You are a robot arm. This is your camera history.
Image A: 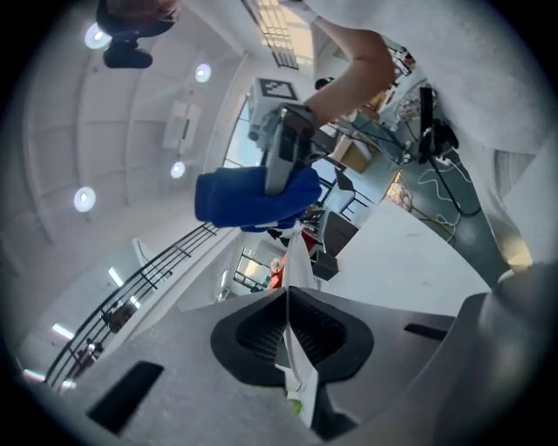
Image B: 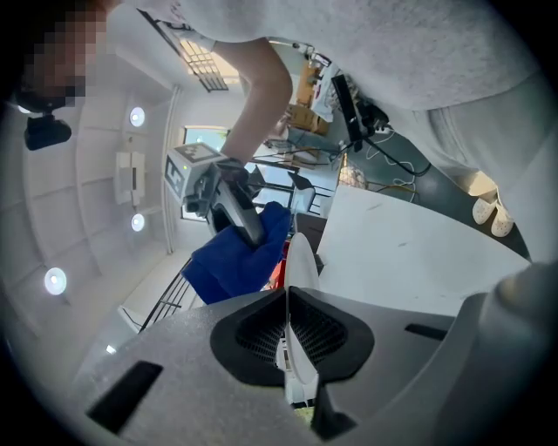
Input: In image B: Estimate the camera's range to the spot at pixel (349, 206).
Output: Approximately 1.6 ft.
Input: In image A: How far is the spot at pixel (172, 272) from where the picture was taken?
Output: Approximately 9.5 ft.
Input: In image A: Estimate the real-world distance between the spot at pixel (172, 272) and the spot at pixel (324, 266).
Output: Just about 13.6 ft.
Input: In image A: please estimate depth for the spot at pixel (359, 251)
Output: 1.7 ft from the camera.
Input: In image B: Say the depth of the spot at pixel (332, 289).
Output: I'd estimate 1.7 ft.
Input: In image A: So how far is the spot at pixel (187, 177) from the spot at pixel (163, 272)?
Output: ~14.4 ft
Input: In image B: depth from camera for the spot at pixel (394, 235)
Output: It's 0.9 ft away.
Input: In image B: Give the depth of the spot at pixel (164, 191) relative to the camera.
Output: Maybe 12.4 ft.
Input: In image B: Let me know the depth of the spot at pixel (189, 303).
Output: 8.8 ft or so.
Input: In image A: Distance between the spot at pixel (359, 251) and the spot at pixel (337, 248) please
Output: Estimated: 1.0 ft.
